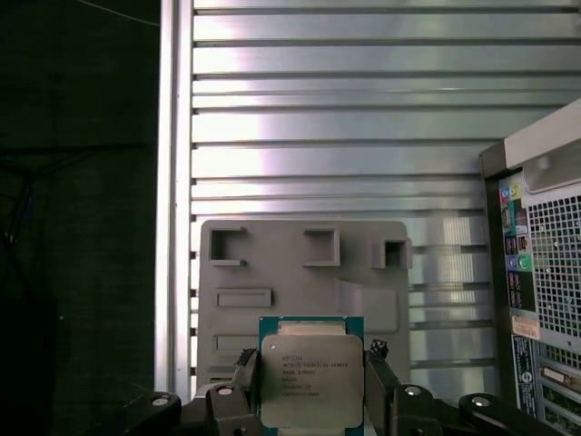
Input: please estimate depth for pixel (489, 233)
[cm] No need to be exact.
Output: 37 centimetres.
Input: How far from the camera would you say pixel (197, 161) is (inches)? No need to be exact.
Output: 15 inches.
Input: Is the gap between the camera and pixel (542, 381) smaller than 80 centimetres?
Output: Yes.
